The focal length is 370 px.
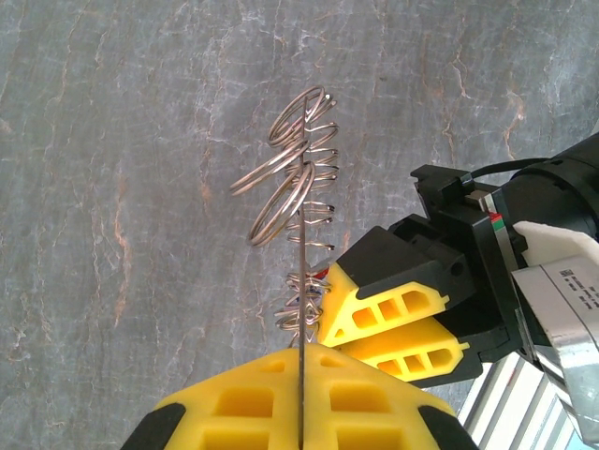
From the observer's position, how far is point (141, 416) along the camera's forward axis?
16.47 inches

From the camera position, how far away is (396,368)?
0.176 metres

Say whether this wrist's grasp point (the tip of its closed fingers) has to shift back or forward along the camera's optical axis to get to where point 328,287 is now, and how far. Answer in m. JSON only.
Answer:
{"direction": "forward", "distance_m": 0.088}

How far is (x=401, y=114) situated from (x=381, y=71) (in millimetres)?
54

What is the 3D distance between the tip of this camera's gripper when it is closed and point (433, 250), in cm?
9.8

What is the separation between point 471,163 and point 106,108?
0.426 meters

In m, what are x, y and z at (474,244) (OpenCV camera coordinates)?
(0.073, 0.008, 0.150)

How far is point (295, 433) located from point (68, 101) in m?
0.503

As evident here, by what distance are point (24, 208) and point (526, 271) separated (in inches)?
20.14

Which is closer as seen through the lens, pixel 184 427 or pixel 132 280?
pixel 184 427

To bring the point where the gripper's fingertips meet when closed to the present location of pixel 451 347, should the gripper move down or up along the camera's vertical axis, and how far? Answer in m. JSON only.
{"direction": "down", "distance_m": 0.020}

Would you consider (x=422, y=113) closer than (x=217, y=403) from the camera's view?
No

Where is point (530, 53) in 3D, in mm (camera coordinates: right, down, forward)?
(261, -190, 404)

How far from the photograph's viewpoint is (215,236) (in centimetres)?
42.0

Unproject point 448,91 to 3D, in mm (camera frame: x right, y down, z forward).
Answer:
(172, -150, 408)

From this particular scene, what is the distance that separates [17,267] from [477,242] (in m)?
0.499

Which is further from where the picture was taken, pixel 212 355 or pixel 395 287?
pixel 212 355

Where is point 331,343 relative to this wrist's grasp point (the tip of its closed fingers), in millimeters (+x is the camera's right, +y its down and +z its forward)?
(16, 21, 81)

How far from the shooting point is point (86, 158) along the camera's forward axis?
434 mm

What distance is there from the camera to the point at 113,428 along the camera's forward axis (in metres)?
0.420

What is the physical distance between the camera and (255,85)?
42.3cm

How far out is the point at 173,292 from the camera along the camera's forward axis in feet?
1.381

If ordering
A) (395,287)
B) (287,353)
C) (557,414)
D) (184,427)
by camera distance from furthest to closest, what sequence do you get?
1. (557,414)
2. (395,287)
3. (287,353)
4. (184,427)

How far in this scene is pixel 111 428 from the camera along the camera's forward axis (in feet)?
1.378

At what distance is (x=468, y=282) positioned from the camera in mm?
157

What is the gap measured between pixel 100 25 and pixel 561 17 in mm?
529

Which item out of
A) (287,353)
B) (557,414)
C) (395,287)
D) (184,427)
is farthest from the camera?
(557,414)
